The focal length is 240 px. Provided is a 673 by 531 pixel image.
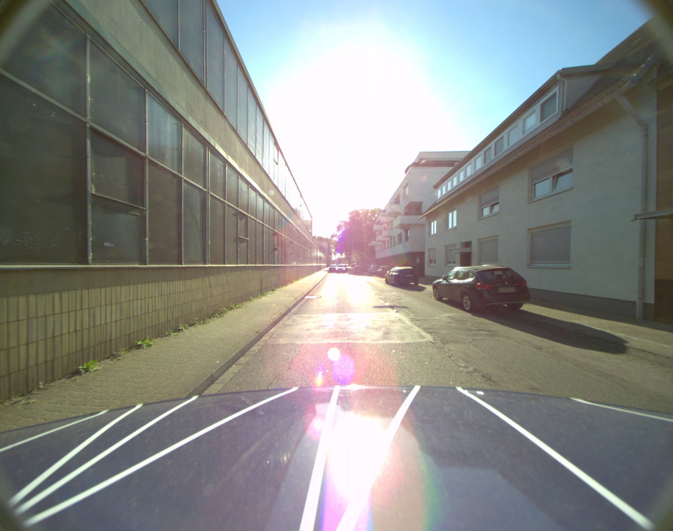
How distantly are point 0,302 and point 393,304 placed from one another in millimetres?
11160

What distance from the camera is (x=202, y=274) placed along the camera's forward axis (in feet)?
18.8

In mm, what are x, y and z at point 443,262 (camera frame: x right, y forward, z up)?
(8443, 18891, 479)

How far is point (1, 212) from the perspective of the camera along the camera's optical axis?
2.38 m

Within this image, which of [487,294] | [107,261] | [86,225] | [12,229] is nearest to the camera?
[12,229]

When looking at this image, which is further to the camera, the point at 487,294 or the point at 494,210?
the point at 494,210

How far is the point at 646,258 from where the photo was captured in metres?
6.05

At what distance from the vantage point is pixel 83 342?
10.1 feet

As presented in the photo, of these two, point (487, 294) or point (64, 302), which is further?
point (487, 294)

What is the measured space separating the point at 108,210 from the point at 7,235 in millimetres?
1244

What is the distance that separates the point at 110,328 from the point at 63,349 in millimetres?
601

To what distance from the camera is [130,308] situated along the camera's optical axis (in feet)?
12.5

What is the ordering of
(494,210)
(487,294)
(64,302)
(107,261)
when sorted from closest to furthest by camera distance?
1. (64,302)
2. (107,261)
3. (487,294)
4. (494,210)

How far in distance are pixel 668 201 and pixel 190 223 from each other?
11377mm

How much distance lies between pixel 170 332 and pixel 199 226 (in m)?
2.68

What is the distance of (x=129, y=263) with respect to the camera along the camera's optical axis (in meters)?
3.95

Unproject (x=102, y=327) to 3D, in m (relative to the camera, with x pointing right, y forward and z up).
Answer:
(-3.31, 3.32, -0.84)

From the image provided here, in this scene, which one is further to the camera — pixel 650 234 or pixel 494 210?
pixel 494 210

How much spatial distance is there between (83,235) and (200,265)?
9.07 feet

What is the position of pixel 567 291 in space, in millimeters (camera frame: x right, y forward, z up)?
(7963, 8200, -799)

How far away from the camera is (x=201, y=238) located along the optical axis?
6.05m

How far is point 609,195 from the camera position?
22.8 feet

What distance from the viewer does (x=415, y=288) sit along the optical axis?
17.7 meters
